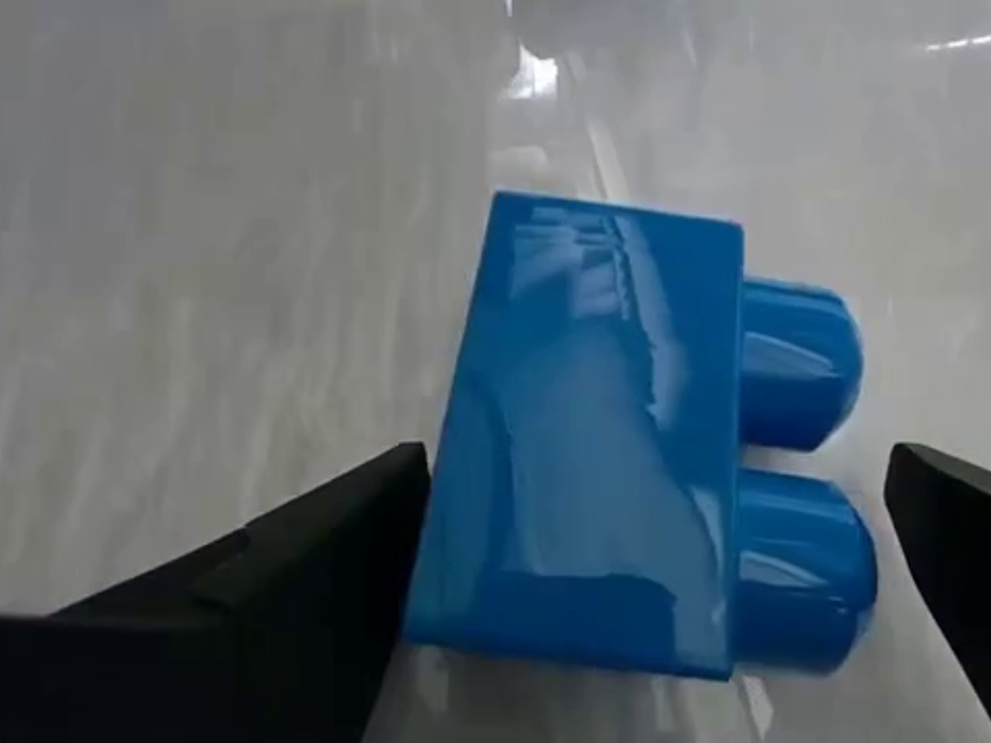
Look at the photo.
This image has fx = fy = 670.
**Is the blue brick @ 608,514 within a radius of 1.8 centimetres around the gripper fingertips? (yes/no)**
No.

